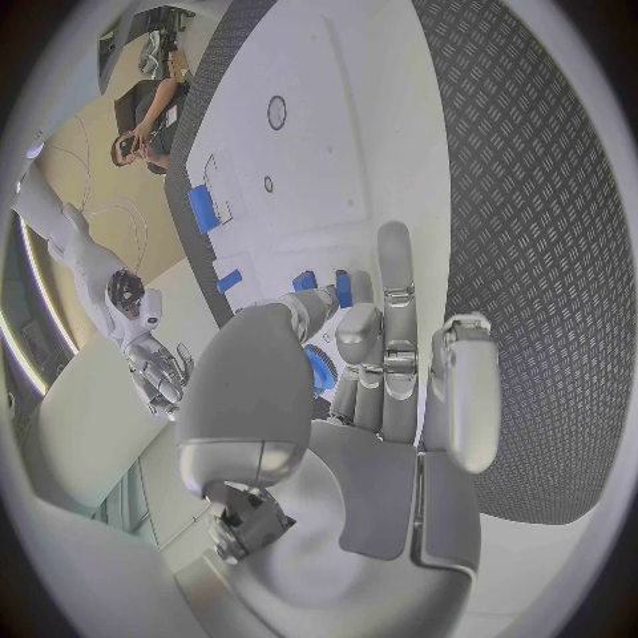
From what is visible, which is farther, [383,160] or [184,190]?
[184,190]

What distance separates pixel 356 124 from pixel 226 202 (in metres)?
0.153

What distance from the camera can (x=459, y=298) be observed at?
0.319ft

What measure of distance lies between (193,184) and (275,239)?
0.746 ft

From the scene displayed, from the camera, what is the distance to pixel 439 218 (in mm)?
80

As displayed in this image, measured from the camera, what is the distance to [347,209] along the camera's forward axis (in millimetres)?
105

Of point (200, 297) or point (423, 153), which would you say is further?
point (200, 297)

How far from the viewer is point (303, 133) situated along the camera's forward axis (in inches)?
3.73

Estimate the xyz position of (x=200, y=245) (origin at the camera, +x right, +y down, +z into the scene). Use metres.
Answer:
(-0.287, -0.145, 0.361)

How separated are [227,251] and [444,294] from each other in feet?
0.953

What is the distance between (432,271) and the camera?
0.096 meters

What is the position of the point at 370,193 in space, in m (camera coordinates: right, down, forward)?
(0.029, -0.061, 0.096)

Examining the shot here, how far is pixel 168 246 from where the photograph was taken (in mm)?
973

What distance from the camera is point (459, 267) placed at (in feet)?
0.294

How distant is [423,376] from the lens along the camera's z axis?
139 mm

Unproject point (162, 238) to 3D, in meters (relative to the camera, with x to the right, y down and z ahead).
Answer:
(-1.086, -0.457, 0.917)

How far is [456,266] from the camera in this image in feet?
0.297

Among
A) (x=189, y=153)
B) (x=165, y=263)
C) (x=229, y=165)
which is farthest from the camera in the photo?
(x=165, y=263)

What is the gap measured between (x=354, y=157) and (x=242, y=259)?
0.184 metres

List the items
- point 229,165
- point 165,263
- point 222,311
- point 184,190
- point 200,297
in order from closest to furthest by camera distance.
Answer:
point 229,165
point 184,190
point 222,311
point 165,263
point 200,297

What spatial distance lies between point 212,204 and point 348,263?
22.0 cm

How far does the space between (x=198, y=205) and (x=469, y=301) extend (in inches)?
12.37
